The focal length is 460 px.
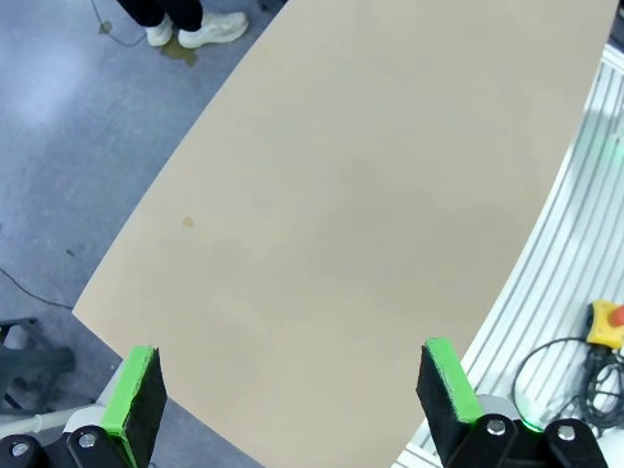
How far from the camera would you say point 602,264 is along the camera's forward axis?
810mm

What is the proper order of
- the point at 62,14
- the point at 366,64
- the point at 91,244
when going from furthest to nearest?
the point at 62,14, the point at 91,244, the point at 366,64

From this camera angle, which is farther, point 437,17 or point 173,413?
point 173,413

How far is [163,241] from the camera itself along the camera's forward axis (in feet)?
2.509

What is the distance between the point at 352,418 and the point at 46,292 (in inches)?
62.07

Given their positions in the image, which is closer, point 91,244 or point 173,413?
point 173,413

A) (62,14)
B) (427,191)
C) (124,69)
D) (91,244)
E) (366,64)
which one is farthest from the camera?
(62,14)

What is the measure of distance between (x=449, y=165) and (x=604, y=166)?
0.412m

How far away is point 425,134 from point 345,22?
0.273 metres

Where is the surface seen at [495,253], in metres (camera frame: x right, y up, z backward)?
(0.293, -0.032, -0.703)

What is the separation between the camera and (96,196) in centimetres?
178.5

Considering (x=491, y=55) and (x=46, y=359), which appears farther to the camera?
(x=46, y=359)

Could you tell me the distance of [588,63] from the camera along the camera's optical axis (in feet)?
2.472

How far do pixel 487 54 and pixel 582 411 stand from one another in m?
0.690

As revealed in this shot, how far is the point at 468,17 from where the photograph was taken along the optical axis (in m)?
0.797

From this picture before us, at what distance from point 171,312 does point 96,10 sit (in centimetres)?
201.4

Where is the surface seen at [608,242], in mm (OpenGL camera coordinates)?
(607, -19, -817)

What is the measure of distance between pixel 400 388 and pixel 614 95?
0.810 m

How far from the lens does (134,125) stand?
6.020 ft

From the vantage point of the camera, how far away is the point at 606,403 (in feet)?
2.463

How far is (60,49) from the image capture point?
1998 millimetres

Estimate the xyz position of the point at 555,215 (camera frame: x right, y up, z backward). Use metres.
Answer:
(0.487, 0.035, -0.841)

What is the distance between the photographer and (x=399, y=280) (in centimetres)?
71.0
